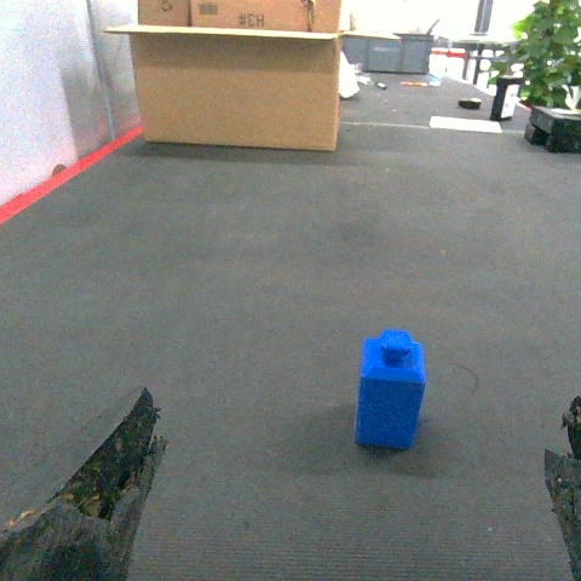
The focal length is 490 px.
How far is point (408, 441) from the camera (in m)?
0.37
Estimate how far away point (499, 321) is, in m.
0.55
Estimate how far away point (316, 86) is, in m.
1.09
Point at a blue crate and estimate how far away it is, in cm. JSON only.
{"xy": [391, 392], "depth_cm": 35.0}
